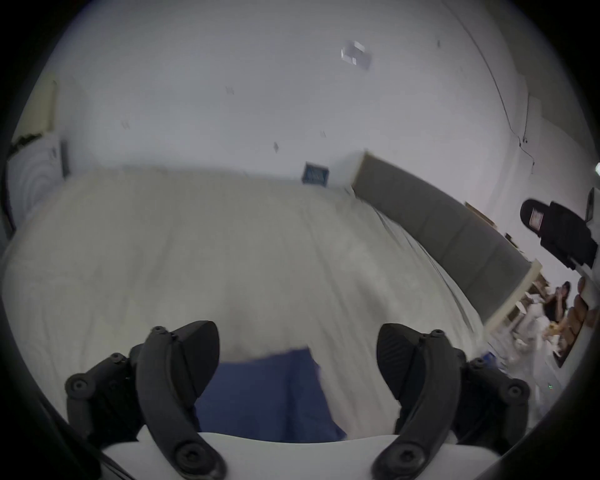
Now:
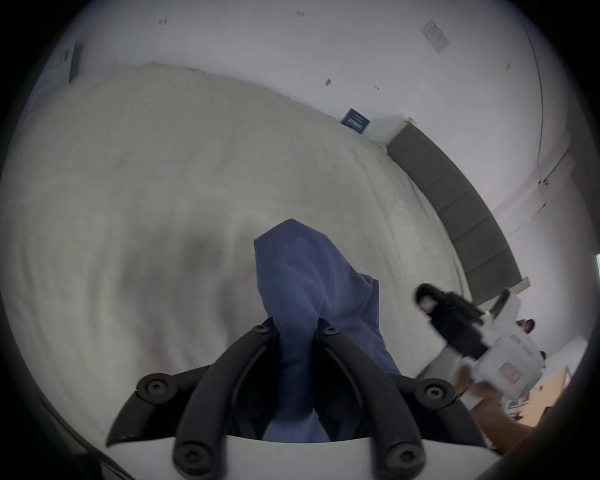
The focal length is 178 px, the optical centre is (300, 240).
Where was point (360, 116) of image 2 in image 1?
[317, 167]
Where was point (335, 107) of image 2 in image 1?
[291, 167]
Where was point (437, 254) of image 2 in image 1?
[418, 285]
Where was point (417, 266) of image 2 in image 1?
[379, 313]
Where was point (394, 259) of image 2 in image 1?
[334, 318]
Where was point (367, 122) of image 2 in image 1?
[327, 170]
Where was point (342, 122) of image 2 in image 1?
[302, 179]
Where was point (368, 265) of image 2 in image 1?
[288, 333]
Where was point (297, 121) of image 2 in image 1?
[240, 200]
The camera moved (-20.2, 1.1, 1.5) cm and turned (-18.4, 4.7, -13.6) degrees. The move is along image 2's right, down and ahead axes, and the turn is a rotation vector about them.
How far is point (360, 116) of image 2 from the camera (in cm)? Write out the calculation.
In image 1: (317, 167)
Lens distortion: too large to triangulate
Estimated depth ≈ 93.2 cm
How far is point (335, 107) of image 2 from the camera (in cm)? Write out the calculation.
In image 1: (291, 167)
Lens distortion: too large to triangulate
Estimated depth ≈ 86.9 cm
